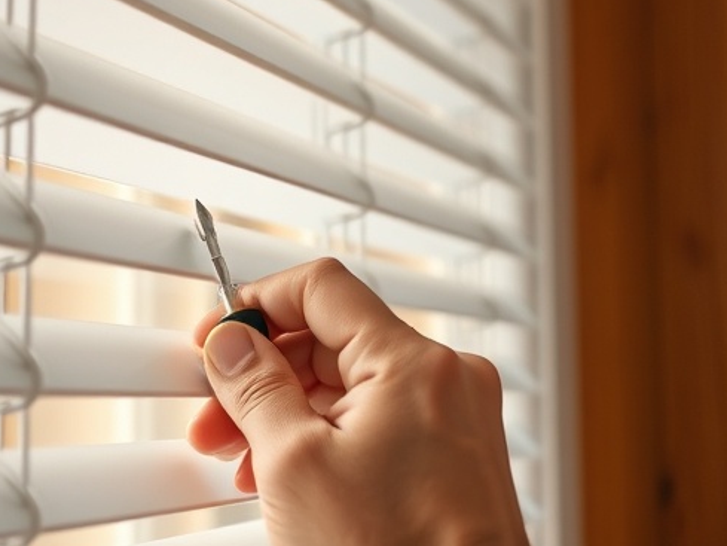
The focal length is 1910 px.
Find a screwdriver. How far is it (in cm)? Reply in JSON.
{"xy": [225, 274], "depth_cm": 62.8}
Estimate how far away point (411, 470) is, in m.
0.617
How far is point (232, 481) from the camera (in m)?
0.672
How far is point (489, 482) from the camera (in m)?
0.634
